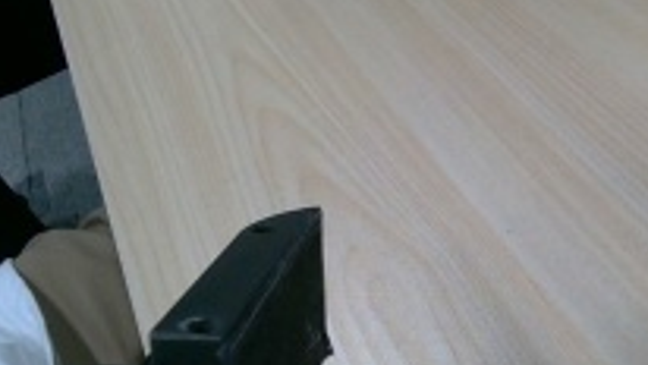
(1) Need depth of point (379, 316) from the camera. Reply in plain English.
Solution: Around 18.6 centimeters.
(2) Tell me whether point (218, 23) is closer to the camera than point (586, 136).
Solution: No.
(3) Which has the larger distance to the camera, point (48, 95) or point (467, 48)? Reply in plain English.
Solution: It would be point (48, 95).
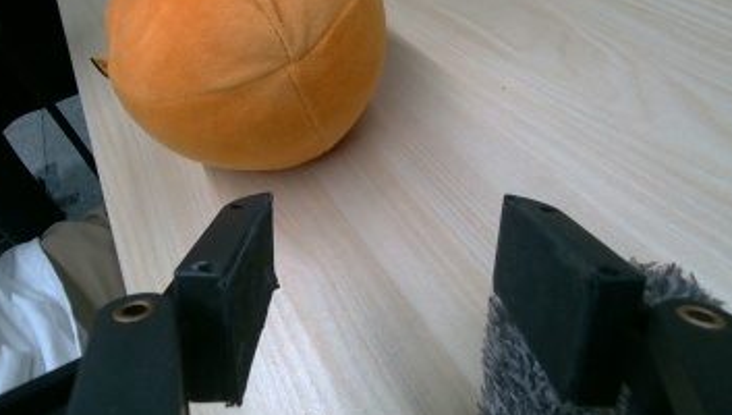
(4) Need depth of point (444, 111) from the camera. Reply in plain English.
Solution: Around 22.3 centimeters.
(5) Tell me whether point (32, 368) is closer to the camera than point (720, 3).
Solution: No.
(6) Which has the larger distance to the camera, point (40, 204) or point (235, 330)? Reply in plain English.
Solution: It would be point (40, 204).
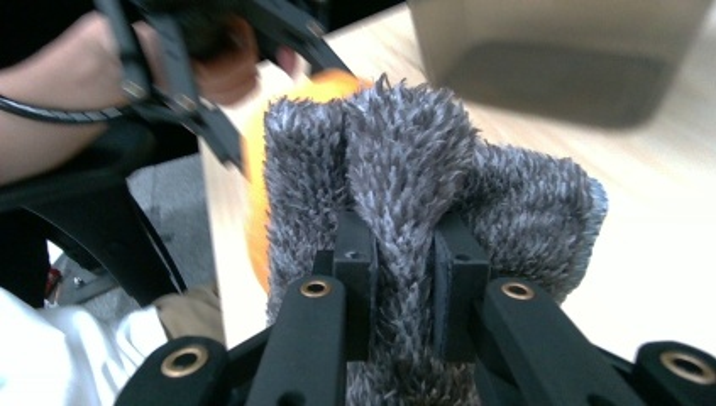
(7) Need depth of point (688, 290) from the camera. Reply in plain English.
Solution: Around 19.6 centimeters.
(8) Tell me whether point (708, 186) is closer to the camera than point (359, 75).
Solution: Yes.
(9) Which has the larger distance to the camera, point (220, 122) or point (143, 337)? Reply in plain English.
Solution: It would be point (143, 337).
